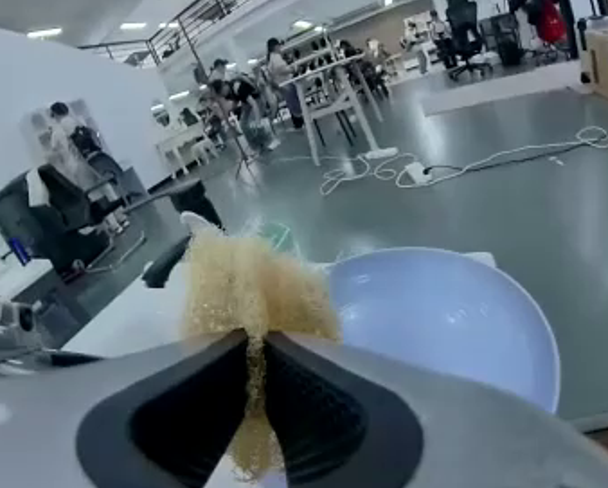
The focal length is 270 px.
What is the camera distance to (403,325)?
25.3 cm

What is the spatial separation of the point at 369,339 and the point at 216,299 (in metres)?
0.19

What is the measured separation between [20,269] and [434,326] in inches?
65.24

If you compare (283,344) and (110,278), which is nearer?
(283,344)

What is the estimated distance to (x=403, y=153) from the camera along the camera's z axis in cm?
182.7

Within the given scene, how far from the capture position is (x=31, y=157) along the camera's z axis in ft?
7.15

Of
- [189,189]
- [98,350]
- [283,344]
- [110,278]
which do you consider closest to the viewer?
[283,344]

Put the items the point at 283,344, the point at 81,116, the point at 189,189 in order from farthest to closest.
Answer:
the point at 81,116, the point at 189,189, the point at 283,344

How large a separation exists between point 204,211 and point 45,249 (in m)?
2.60

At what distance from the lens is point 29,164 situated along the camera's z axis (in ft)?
7.08

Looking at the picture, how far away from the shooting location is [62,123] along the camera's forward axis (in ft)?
7.86

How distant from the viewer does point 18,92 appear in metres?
1.93

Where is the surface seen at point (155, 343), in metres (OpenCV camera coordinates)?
(-0.204, 0.148, 0.348)

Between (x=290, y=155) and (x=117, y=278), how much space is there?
1996 mm

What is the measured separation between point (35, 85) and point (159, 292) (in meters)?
4.22

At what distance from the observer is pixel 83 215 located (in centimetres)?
166.5

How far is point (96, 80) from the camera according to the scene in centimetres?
302.6

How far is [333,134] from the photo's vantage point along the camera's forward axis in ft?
9.28

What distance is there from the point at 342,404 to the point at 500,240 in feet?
3.66

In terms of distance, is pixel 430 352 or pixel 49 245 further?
pixel 49 245

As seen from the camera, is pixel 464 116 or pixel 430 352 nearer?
pixel 430 352

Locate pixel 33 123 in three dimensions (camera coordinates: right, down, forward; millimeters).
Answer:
(-3369, -1417, 2172)

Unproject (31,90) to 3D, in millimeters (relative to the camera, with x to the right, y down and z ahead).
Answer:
(-3492, -1889, 2089)
